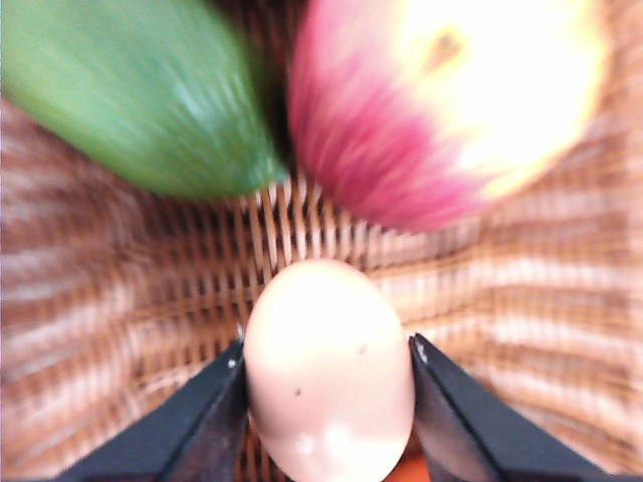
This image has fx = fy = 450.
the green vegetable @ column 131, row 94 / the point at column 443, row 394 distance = 95 mm.
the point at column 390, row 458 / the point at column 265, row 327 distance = 43 mm.
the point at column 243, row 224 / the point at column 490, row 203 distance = 86 mm.
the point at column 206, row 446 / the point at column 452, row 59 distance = 90 mm.
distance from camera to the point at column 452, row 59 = 94 mm.
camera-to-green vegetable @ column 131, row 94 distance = 105 mm.
